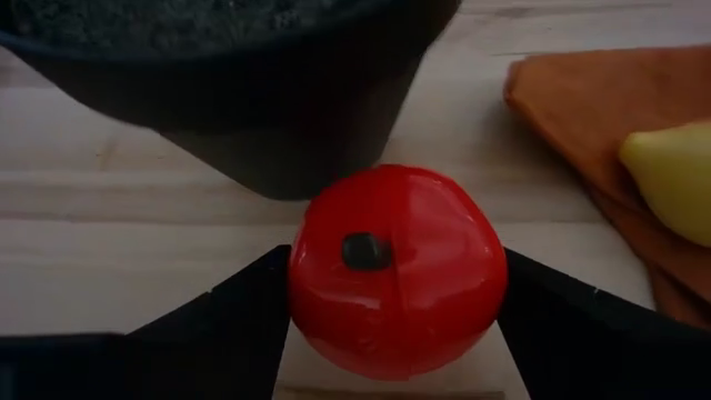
The red toy tomato seen at <432, 300> has a depth from the camera of 3.1 inches.
The point at <59, 183> has a depth from the camera of 6.2 inches.
The black plant pot seen at <256, 100> has a depth from the camera of 2.4 inches.
The point at <457, 36> has a depth from the camera of 7.2 inches.
The point at <31, 168> has a depth from the camera of 6.4 inches.
The point at <84, 208> has a depth from the camera of 6.0 inches.
The point at <417, 25> sits 2.5 inches from the camera.
